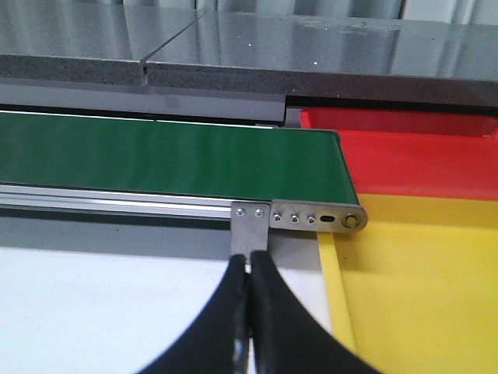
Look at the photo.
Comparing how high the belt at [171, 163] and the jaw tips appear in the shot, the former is higher.
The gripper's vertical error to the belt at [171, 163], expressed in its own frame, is 0.046 m down.
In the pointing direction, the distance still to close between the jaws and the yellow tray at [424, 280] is 0.190 m.
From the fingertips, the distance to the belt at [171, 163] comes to 0.270 m.
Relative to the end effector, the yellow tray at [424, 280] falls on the right.
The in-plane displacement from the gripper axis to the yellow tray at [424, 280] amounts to 0.152 m right and 0.133 m down.
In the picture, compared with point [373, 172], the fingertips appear lower.
